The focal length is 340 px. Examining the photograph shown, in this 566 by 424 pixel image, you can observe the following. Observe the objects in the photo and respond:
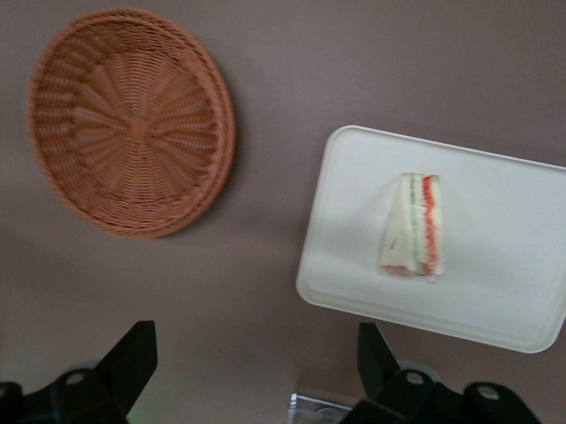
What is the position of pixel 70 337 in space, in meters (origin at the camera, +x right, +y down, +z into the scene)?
(-0.371, 0.209, 0.587)

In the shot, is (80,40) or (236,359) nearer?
(80,40)

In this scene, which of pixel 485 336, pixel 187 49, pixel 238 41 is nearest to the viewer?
pixel 187 49

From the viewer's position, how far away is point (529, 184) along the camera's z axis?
45.6cm

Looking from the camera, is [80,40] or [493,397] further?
[80,40]

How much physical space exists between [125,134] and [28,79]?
168 mm

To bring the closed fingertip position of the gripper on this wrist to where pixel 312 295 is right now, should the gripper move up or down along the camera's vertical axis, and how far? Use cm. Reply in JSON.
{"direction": "down", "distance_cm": 6.7}

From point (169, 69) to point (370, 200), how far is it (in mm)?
331

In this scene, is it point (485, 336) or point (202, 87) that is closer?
point (202, 87)

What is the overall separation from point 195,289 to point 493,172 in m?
0.46

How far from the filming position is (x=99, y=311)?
570 mm

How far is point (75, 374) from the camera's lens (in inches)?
4.13

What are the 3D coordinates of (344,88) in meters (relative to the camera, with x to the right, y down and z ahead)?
(0.079, -0.172, 0.459)

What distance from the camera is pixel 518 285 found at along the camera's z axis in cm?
48.3

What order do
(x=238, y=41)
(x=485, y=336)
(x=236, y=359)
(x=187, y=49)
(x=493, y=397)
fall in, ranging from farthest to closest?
(x=236, y=359) → (x=485, y=336) → (x=238, y=41) → (x=187, y=49) → (x=493, y=397)

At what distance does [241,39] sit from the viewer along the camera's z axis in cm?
46.0

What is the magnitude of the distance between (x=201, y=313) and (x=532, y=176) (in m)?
0.52

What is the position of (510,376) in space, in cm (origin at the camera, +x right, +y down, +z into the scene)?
(33.7, 24.0, 51.0)

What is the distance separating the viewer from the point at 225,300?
21.28 inches

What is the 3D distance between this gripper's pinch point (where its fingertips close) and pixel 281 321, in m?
0.39

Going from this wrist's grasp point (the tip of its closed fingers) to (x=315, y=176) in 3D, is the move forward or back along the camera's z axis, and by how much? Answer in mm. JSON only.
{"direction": "forward", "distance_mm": 322}

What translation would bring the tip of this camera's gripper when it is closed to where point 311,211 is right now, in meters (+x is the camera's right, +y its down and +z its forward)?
(0.050, -0.060, 0.332)

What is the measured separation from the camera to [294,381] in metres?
0.56

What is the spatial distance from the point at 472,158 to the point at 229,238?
0.36m

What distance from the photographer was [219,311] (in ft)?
1.79

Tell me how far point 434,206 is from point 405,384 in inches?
15.94

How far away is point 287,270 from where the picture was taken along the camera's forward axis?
1.701 feet
